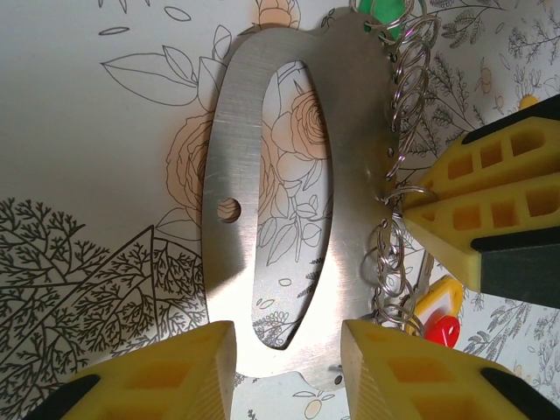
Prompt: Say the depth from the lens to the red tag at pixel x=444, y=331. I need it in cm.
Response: About 17.3 centimetres

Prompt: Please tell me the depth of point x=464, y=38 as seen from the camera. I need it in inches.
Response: About 6.8 inches

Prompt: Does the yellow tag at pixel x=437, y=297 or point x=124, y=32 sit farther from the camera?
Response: The yellow tag at pixel x=437, y=297

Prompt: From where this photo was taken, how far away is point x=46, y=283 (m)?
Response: About 0.088 metres

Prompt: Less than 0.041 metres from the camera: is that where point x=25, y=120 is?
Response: No

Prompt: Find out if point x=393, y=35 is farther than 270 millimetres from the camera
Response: No

